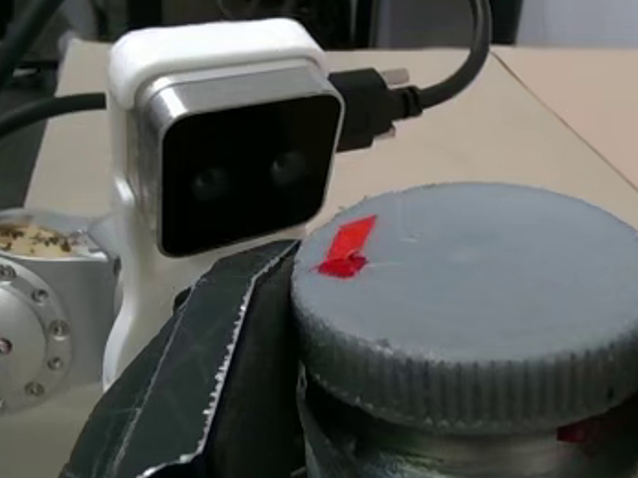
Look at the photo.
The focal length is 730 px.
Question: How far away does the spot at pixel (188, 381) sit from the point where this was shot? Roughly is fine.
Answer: The spot at pixel (188, 381) sits about 0.07 m away.

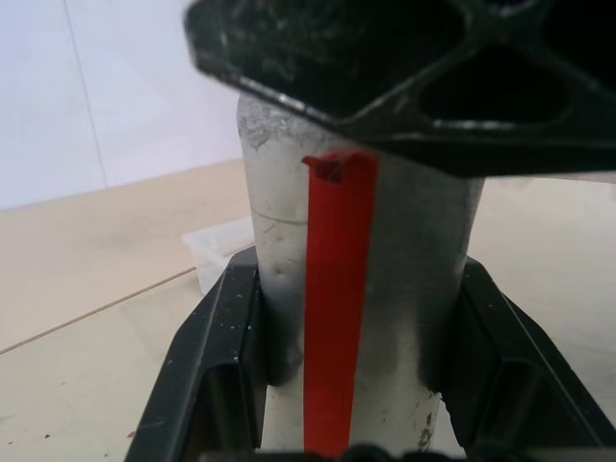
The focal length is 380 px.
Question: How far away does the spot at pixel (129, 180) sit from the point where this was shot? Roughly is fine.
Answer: The spot at pixel (129, 180) sits about 0.61 m away.

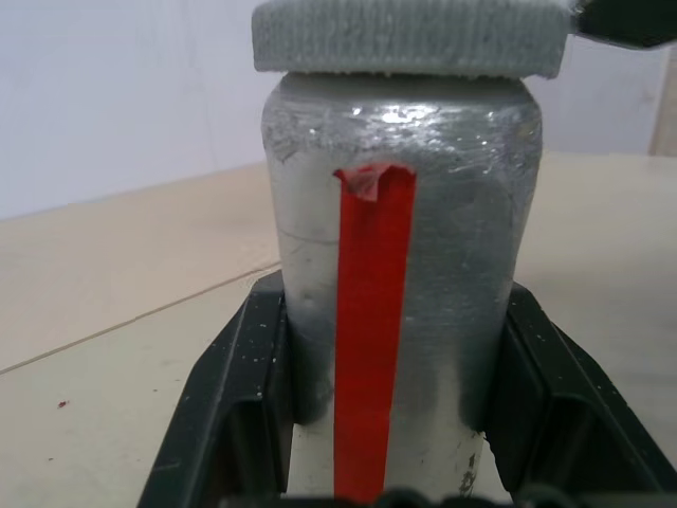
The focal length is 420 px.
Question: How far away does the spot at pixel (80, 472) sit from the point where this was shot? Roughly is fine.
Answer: The spot at pixel (80, 472) sits about 0.14 m away.

